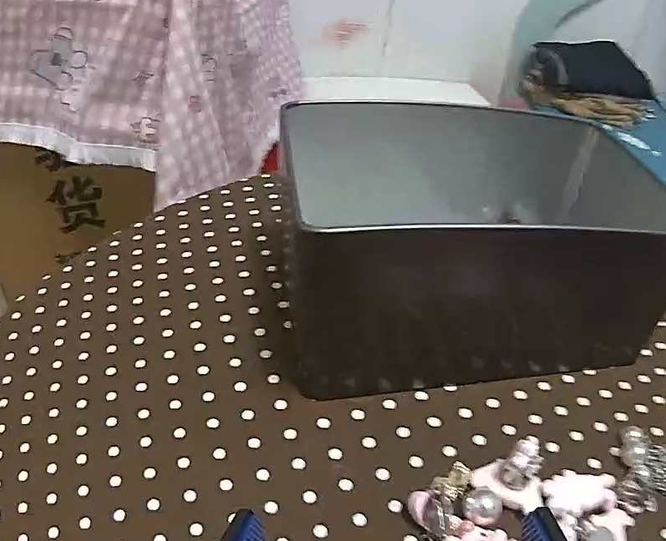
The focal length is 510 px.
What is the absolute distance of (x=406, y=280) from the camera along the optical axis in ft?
0.47

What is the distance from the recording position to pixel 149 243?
0.24 meters

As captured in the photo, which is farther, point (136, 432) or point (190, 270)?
point (190, 270)

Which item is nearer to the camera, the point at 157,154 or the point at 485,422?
the point at 485,422

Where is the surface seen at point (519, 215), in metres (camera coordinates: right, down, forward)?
(0.093, -0.030, 0.250)

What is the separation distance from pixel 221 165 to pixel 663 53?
151.9 cm

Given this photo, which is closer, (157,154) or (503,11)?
(157,154)

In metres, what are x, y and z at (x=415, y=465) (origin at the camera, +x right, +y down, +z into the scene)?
(0.025, 0.061, 0.152)

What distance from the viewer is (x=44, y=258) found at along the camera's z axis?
33.54 inches

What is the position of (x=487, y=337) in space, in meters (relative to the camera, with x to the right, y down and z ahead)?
(0.051, 0.021, 0.164)

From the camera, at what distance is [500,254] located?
0.14 meters

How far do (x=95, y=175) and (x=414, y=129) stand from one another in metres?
0.70

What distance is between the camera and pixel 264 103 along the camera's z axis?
3.662ft

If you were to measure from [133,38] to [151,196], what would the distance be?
278mm

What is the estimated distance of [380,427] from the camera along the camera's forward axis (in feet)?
0.54

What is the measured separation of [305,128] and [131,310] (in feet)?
0.33

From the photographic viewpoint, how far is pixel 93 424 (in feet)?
0.53

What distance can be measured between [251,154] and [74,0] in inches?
19.43

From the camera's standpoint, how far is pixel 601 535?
124mm

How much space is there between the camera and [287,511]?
139 mm

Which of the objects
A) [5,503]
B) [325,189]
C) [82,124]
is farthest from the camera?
[82,124]

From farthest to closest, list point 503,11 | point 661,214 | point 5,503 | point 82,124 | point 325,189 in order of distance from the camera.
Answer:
point 503,11, point 82,124, point 325,189, point 661,214, point 5,503

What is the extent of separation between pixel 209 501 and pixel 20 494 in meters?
0.07
